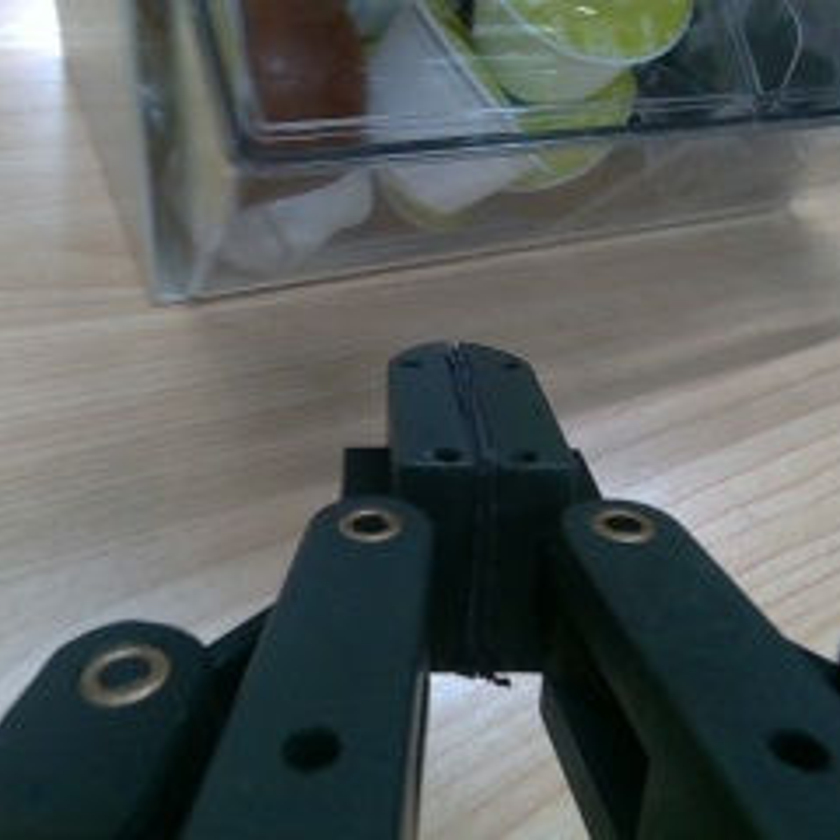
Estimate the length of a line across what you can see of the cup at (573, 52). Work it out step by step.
Actual size ≈ 4.3 cm
Endpoints: (481, 52), (666, 52)
Size in pixels = 666 - 481 = 185 px
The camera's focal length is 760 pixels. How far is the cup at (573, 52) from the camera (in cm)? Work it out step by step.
Depth = focal length * actual size / size in pixels = 760 * 4.3 / 185 = 17.7 cm
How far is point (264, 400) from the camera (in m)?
0.20
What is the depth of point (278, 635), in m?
0.06
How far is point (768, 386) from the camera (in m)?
0.24
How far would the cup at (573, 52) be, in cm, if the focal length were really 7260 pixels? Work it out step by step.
Depth = focal length * actual size / size in pixels = 7260 * 4.3 / 185 = 168.7 cm
